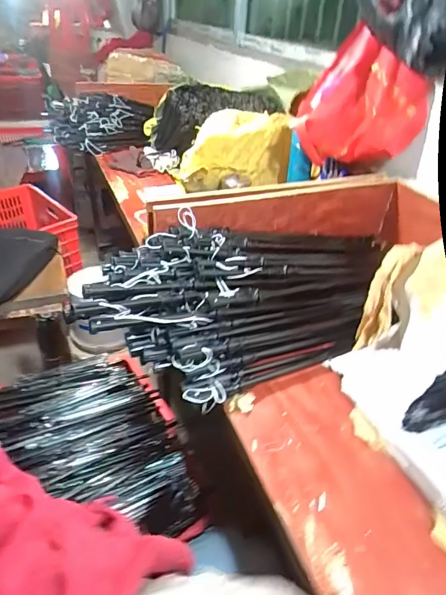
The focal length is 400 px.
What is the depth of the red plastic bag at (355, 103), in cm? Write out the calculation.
Edge pixels: (401, 62), (312, 163)
True size ~ 32.7 cm
Size in pixels = sqrt((401 - 312)**2 + (163 - 62)**2) = 135 px
Depth = focal length * true size / size in pixels = 400 * 32.7 / 135 = 96.9 cm
